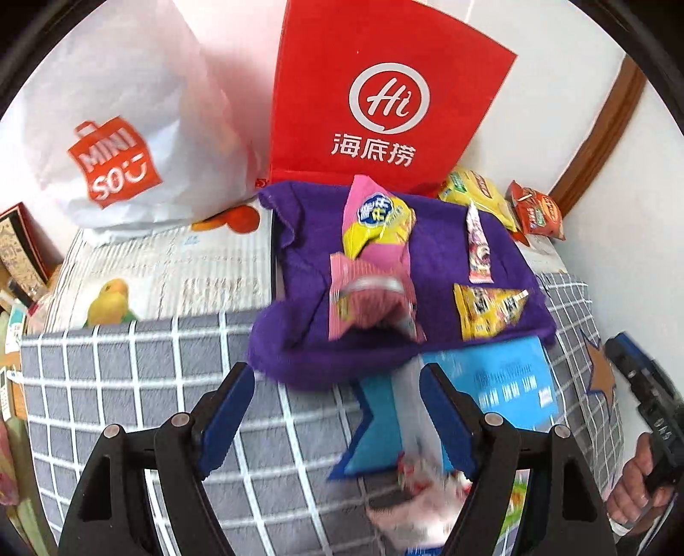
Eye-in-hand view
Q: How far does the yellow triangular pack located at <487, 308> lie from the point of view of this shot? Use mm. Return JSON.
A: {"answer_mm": 240}
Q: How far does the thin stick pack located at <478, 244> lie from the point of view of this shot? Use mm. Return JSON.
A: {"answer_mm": 298}
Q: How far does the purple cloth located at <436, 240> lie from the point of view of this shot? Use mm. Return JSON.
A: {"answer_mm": 319}
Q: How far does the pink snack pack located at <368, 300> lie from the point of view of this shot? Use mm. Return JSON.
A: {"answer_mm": 189}
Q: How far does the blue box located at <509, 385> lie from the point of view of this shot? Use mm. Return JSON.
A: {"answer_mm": 168}
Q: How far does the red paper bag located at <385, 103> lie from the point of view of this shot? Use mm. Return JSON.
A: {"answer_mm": 203}
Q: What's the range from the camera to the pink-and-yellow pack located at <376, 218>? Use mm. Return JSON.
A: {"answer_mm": 227}
